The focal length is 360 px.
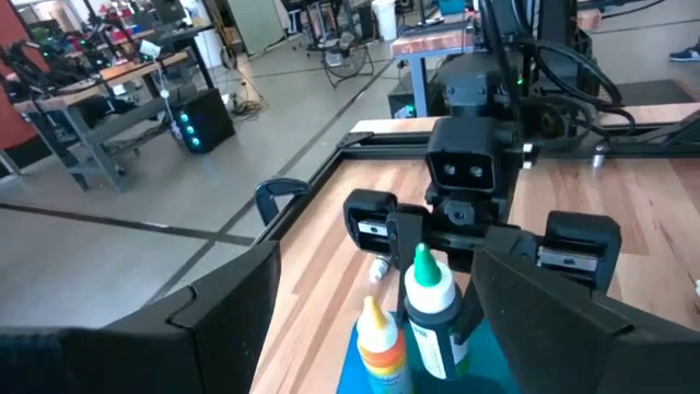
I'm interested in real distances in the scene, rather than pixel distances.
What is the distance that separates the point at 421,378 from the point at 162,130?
3.805m

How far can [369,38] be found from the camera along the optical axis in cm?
528.0

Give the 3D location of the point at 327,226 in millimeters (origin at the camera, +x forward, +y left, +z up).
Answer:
(525, 36, -38)

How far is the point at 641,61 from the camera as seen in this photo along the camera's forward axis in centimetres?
294.1

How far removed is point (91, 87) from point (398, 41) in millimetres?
2565

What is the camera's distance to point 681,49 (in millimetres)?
2985

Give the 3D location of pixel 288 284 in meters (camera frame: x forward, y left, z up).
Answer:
(0.440, 0.080, -0.104)

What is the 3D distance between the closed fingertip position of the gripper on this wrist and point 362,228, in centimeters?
19.3

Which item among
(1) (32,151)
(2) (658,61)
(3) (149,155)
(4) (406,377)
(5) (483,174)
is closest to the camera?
(5) (483,174)

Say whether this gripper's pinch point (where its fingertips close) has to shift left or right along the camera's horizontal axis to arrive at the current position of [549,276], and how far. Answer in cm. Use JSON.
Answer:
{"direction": "right", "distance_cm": 3.6}

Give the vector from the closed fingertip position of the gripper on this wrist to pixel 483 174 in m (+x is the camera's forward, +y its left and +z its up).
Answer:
(0.127, -0.078, 0.036)

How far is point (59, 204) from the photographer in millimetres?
3131

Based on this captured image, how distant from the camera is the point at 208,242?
2.111 meters

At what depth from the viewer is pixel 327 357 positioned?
343 millimetres

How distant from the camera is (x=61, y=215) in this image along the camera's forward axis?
2.932 metres

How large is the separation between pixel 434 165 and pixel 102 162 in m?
3.501

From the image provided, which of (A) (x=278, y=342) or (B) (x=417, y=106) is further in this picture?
(B) (x=417, y=106)

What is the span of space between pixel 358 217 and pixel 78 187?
4.048m

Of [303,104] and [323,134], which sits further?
[303,104]

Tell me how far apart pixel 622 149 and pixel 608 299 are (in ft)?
1.787

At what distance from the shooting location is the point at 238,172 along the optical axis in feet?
9.410

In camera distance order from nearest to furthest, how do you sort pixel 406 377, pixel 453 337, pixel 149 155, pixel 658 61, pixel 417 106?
pixel 453 337, pixel 406 377, pixel 417 106, pixel 658 61, pixel 149 155

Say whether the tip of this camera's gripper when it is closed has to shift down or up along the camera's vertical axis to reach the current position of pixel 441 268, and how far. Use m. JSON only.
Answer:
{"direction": "down", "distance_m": 0.021}

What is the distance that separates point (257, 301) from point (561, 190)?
0.497 metres

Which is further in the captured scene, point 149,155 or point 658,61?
point 149,155

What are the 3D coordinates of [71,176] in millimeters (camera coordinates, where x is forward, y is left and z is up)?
(3659, 2932, 242)

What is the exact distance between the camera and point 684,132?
1.504 feet
